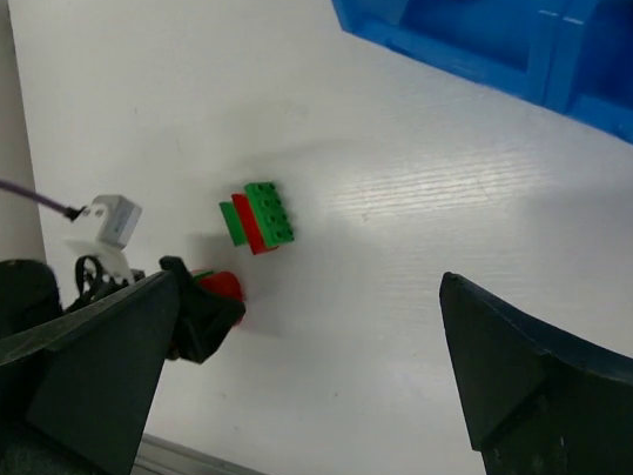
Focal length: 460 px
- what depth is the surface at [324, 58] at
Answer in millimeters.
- 404 millimeters
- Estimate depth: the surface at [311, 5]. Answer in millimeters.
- 404 millimeters
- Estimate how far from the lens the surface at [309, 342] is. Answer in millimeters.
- 458 millimeters
